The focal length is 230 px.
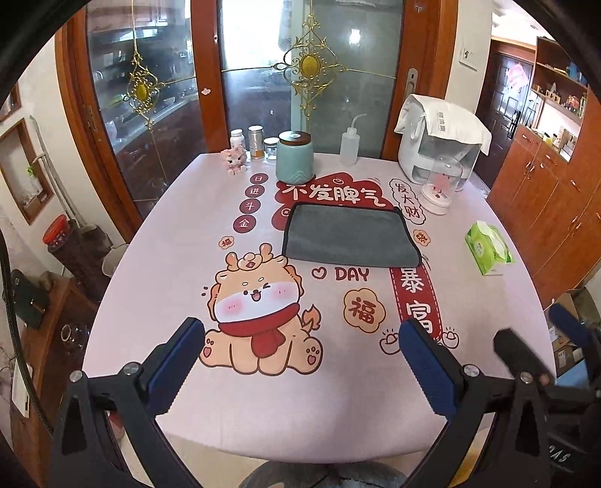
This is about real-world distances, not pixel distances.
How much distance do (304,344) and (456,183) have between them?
58.5 cm

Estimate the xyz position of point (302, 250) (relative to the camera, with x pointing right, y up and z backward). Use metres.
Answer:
(0.008, 0.008, -0.459)

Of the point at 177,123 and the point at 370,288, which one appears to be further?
the point at 177,123

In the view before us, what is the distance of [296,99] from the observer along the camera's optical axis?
26.64 inches

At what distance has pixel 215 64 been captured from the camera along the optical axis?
542mm

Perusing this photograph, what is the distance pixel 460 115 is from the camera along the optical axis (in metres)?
0.48

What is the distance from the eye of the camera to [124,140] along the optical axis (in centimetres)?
78.4

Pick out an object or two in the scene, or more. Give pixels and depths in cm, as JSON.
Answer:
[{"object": "green jar", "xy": [295, 157], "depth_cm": 57.9}, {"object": "gray towel", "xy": [349, 234], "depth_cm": 50.3}, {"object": "cartoon dragon", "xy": [259, 308], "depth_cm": 40.2}, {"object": "table", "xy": [158, 240], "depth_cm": 50.5}]

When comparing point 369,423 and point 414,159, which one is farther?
point 414,159

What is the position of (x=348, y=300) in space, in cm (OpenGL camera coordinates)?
(9.1, -8.5, -41.7)

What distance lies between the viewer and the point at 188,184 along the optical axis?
659mm

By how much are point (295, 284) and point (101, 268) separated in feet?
4.85

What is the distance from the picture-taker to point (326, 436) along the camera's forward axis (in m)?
0.26

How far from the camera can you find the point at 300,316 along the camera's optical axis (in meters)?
0.40

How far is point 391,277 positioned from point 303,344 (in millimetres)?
228

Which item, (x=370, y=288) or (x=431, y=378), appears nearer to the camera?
(x=431, y=378)

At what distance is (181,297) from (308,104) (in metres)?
0.72

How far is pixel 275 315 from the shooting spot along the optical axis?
39.4cm
